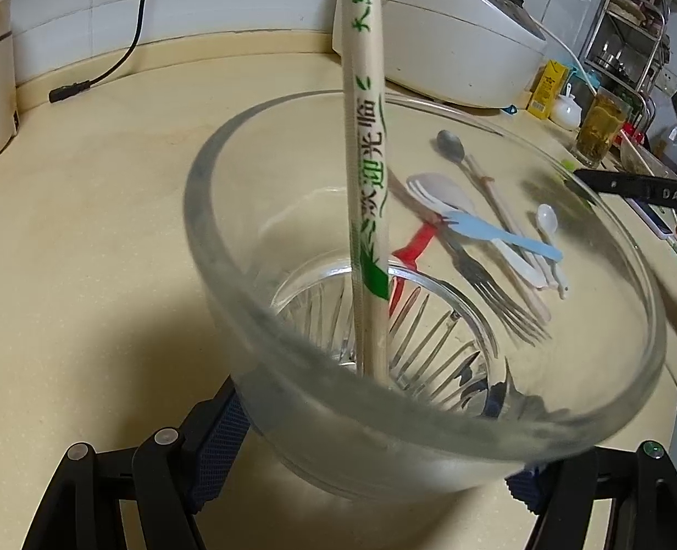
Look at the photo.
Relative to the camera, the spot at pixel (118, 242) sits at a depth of 17.0cm.
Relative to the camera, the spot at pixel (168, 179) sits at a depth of 21.6cm.
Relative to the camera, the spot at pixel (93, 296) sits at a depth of 14.4cm.
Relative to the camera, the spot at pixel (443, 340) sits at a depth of 15.6cm.
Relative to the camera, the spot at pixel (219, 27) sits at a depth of 40.9cm.
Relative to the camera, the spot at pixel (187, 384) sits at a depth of 12.9cm.
